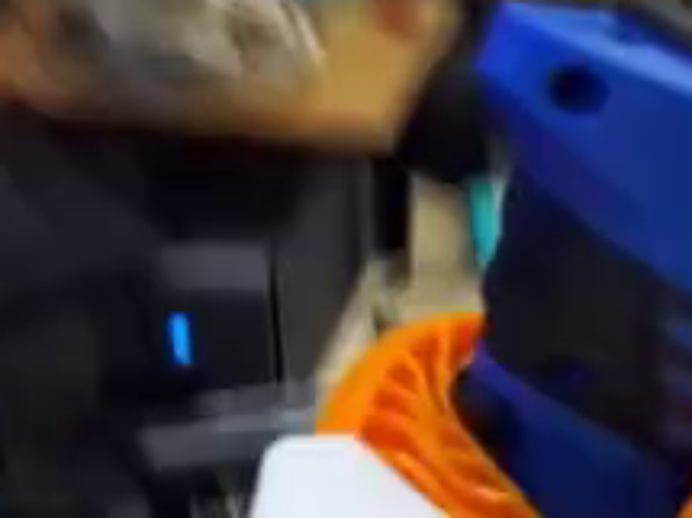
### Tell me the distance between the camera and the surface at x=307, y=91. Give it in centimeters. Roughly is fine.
151cm.

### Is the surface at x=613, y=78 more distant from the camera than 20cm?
No.

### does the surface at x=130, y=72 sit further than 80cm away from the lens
Yes.

